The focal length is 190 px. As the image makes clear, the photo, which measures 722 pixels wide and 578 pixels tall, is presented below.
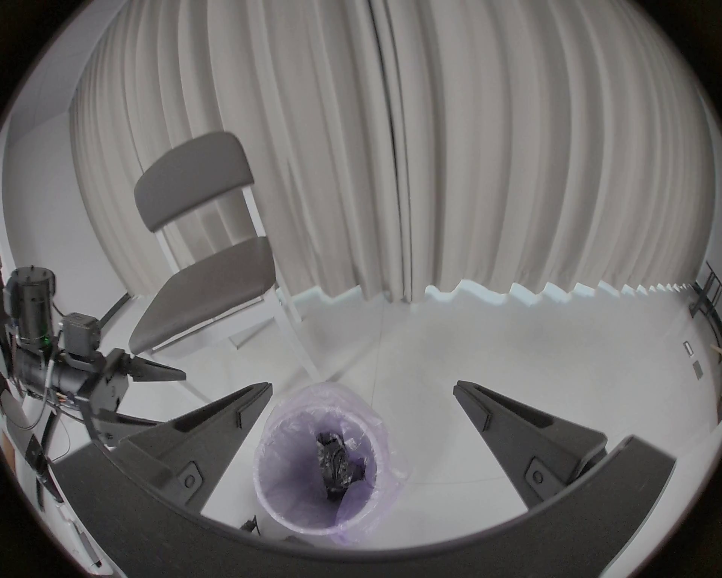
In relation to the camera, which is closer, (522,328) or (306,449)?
(306,449)

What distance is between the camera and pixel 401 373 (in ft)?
1.98

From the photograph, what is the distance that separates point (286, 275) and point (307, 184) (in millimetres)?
457

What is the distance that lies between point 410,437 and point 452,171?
0.80m

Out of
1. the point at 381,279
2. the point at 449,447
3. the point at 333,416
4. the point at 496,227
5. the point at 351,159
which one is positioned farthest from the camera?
the point at 381,279

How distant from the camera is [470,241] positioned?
71.4 cm

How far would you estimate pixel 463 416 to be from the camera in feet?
1.48

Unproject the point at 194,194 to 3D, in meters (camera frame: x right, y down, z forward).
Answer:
(-0.507, -0.287, 0.444)

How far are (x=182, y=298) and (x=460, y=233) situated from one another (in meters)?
0.86

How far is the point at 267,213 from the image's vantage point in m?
0.76

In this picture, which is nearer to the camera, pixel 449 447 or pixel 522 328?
pixel 449 447

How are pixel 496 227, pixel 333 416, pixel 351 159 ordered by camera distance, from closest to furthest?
1. pixel 333 416
2. pixel 351 159
3. pixel 496 227

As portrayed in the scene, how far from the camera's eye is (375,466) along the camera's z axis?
24.6 cm

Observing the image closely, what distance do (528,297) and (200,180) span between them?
4.391 ft

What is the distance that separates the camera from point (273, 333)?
33.04 inches

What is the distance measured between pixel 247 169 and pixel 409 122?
501mm

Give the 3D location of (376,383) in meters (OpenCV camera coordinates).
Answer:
(0.054, 0.305, 0.590)

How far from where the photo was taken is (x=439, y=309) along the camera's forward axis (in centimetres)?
79.5

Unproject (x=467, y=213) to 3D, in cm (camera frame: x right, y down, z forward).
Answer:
(38.6, -27.2, 62.1)

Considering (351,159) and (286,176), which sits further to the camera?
(286,176)

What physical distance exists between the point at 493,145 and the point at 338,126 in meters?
0.51

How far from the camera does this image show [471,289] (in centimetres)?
84.8

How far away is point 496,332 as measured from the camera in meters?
0.64
